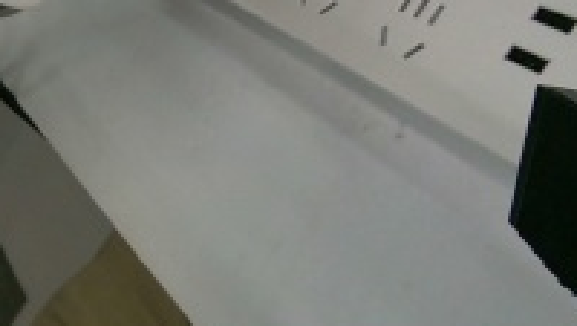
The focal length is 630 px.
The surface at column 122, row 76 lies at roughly 34.9 cm from the camera.
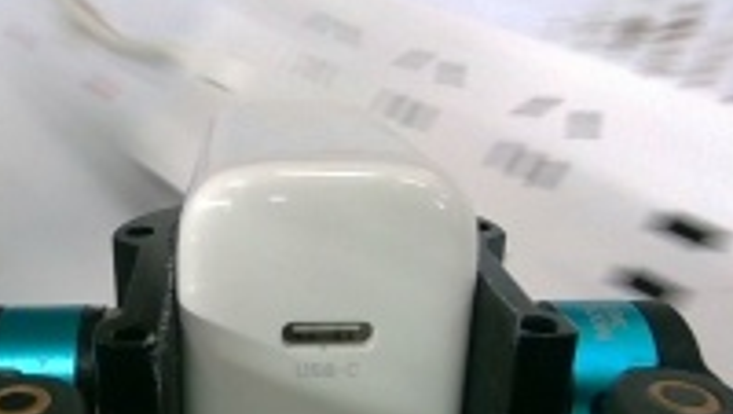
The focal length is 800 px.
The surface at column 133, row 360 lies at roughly 7.6 cm from the camera.
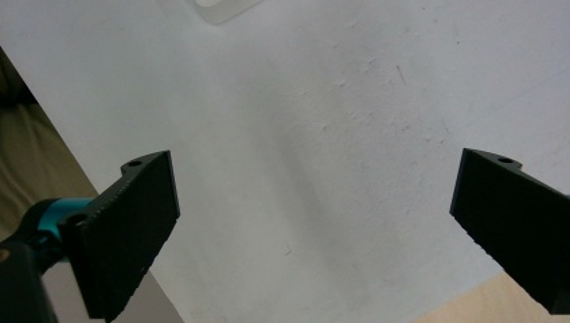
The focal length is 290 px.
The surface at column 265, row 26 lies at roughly 20.3 cm from the camera.
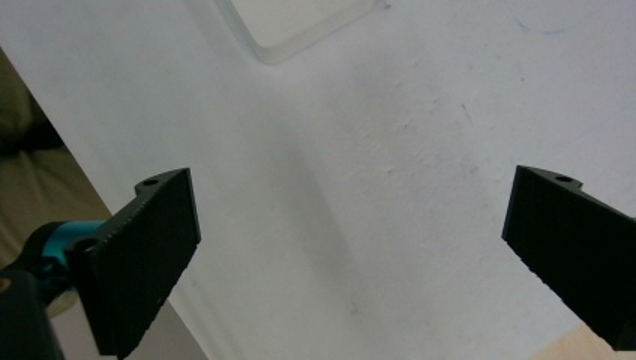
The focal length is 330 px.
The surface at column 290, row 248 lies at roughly 21.4 cm from the camera.
